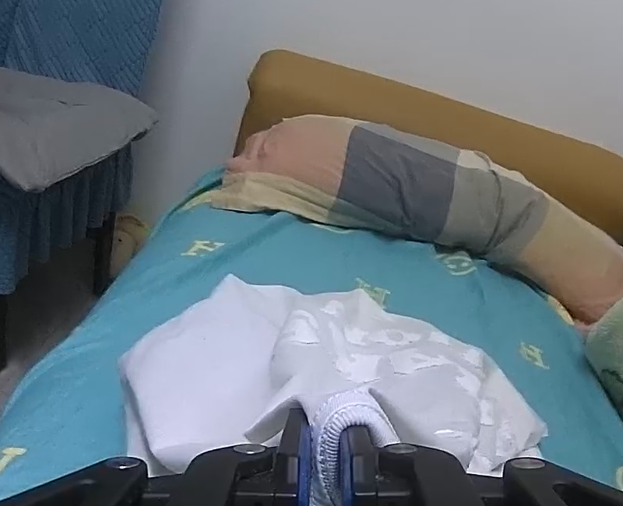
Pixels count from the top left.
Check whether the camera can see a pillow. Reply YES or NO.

YES

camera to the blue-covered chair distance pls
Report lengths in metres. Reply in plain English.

The camera depth at the blue-covered chair is 1.033 metres.

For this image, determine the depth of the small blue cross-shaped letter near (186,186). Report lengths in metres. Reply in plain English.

No small blue cross-shaped letter in view, so I can't say.

